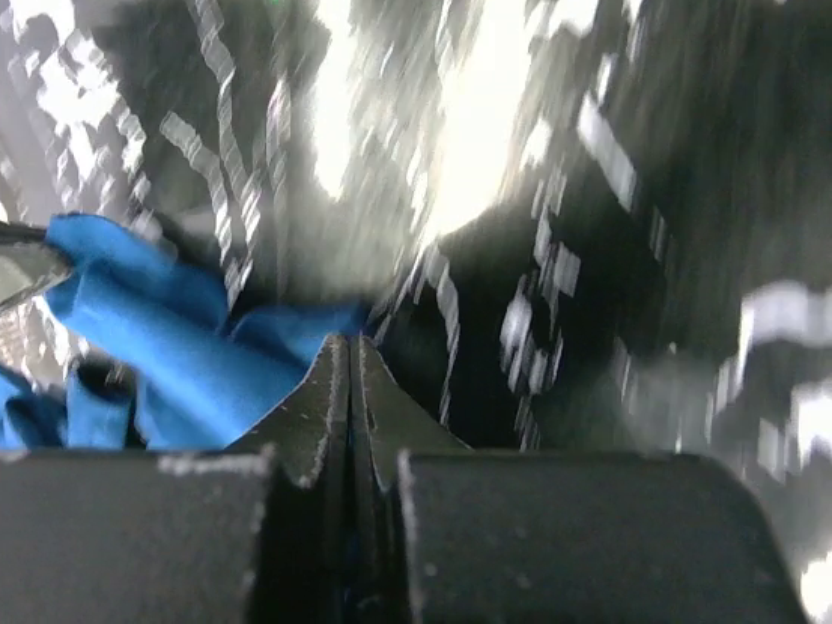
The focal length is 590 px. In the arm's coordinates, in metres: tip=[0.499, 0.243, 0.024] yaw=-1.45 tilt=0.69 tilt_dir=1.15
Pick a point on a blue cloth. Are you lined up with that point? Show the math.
Blue cloth: pixel (215, 369)
Where the gripper would land if lowered vertically: (376, 322)
Offset right in the image ≈ -0.039 m
Offset up in the image ≈ -0.017 m
Image right, in the arm's axes = (cos(yaw), sin(yaw)) = (cos(-1.45), sin(-1.45)) = (0.121, -0.993)
Image up, in the arm's axes = (-sin(yaw), cos(yaw)) = (0.993, 0.121)
Move = offset right × image right + offset up × image up = -0.039 × (0.121, -0.993) + (-0.017) × (0.993, 0.121) = (-0.022, 0.037) m
Goal = tip + move = (0.499, 0.243) + (-0.022, 0.037) = (0.477, 0.280) m
Distance to move = √((-0.022)² + 0.037²) = 0.043 m
Lined up (within 0.02 m)? 0.043 ≥ 0.02, so no
